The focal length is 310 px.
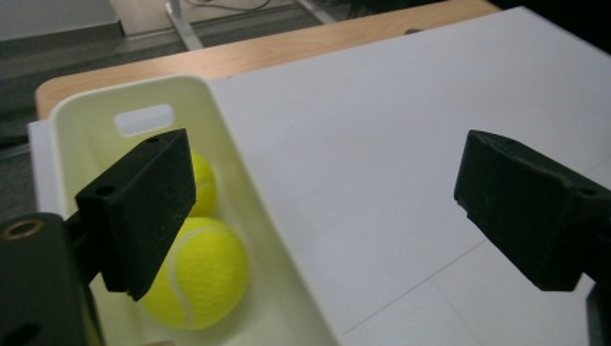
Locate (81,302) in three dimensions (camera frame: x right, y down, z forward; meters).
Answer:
(-0.034, 0.020, 0.047)

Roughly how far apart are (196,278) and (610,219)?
0.591ft

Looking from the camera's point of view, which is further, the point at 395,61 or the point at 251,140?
the point at 395,61

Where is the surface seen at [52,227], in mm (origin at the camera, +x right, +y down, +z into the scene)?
(-50, 11, 61)

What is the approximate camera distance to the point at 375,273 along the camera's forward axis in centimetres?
24.8

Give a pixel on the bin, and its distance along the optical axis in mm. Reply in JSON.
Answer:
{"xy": [275, 241], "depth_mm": 165}

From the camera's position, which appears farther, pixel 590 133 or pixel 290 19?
pixel 290 19

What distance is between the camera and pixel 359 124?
0.35 m

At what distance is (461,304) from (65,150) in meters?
0.29

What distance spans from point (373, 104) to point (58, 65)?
1.65 m

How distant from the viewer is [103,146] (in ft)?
0.77

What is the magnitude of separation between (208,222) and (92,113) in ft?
0.38

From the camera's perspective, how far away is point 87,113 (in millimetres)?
216

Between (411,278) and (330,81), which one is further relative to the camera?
(330,81)

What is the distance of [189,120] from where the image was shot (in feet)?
0.81

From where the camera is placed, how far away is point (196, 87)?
0.23m

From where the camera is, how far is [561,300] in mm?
251

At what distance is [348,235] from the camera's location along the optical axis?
266 mm
